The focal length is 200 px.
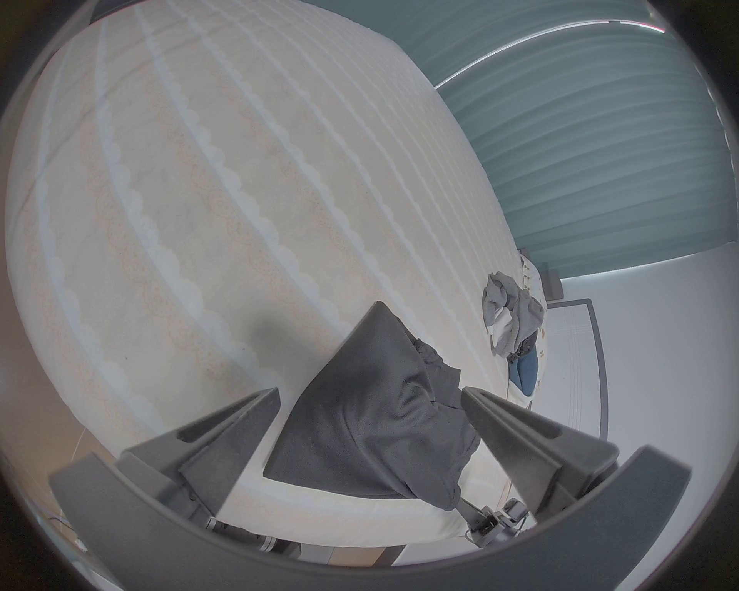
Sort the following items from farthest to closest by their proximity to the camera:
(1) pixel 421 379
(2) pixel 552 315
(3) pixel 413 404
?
(2) pixel 552 315 > (1) pixel 421 379 > (3) pixel 413 404

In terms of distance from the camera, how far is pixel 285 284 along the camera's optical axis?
15.8 centimetres

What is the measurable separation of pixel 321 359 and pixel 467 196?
0.600m

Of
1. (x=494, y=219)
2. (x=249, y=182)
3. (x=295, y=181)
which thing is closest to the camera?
(x=249, y=182)

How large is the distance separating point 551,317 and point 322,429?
5.394ft

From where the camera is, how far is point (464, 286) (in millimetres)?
384

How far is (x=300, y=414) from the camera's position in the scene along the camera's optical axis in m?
0.137

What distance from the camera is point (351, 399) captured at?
0.163 meters

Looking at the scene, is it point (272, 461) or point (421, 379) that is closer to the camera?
point (272, 461)

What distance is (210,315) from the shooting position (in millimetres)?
116

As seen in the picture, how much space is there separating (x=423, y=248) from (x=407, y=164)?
16.4 centimetres

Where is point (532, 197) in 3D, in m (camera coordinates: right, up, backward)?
(1.148, 0.692, -1.057)

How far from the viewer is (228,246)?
5.12 inches

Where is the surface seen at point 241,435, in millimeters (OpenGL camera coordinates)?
(-46, -51, -56)

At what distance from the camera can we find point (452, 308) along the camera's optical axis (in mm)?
334

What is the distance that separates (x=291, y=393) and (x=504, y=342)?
50.2 cm

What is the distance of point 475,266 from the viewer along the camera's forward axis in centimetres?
44.7

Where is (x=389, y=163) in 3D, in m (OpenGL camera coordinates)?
(0.035, 0.208, -0.278)

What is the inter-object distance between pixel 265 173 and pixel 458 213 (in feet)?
1.413

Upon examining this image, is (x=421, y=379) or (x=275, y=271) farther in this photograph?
(x=421, y=379)

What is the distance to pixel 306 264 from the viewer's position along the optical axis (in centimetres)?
17.3

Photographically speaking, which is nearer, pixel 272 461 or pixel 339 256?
pixel 272 461

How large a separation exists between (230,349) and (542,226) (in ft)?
5.965
